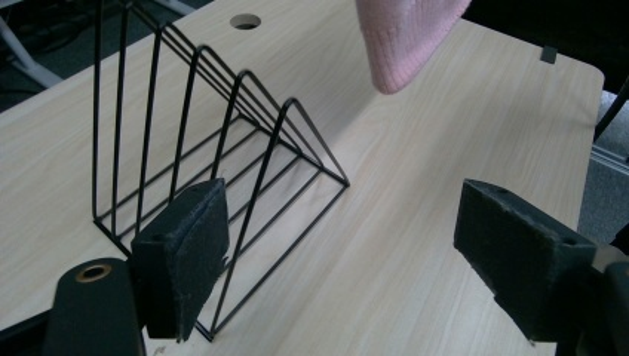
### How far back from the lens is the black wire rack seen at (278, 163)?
35.6cm.

